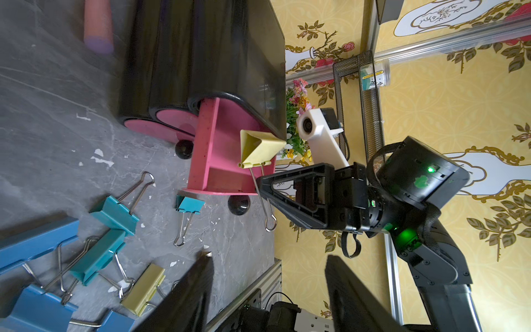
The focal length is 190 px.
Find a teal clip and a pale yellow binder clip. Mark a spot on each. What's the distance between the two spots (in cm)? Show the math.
Teal clip: at (98, 256), depth: about 19.8 cm
Pale yellow binder clip: at (262, 145), depth: about 18.1 cm
Gap in the image plane: about 20.8 cm
Depth gap = 19.8 - 18.1 = 1.7 cm
Distance = sqrt(gap in the image plane^2 + depth gap^2) = sqrt(20.8^2 + 1.7^2) = 20.9 cm
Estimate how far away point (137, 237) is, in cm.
25.7
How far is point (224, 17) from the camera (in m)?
0.20
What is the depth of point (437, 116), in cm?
64.0
